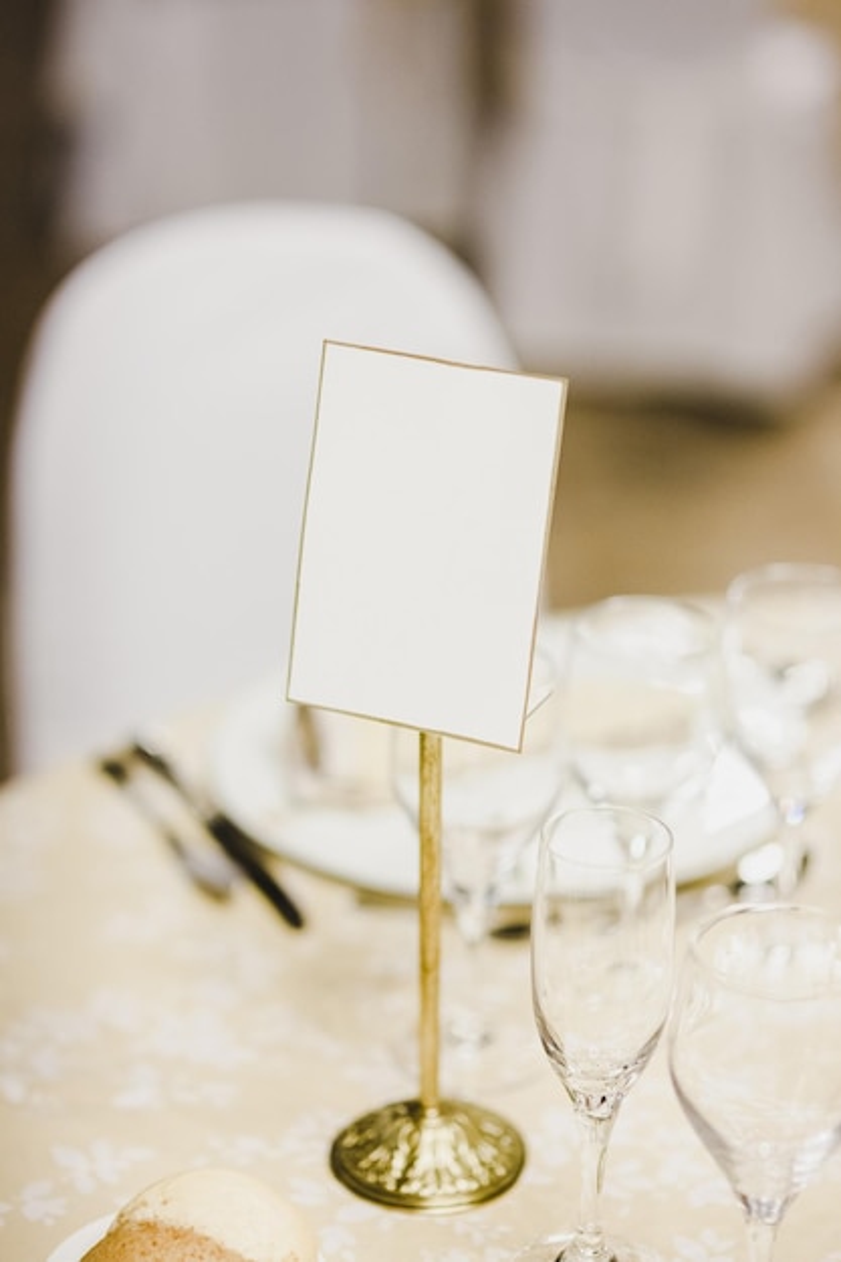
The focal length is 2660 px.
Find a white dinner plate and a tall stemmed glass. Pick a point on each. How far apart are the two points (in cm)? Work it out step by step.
White dinner plate: at (388, 827), depth ≈ 141.5 cm
Tall stemmed glass: at (487, 861), depth ≈ 126.1 cm
Difference across the image ≈ 4.9 cm
Depth difference = 141.5 − 126.1 = 15.4 cm
Straight-line distance = √(difference across the image² + depth difference²) = √(4.9² + 15.4²) = 16.2 cm
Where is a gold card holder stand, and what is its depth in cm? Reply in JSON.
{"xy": [428, 1123], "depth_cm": 118.0}
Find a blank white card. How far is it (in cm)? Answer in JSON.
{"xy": [426, 541], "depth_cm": 107.4}
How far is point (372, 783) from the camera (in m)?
1.433
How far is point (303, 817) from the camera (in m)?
1.429
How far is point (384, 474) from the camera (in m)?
1.076
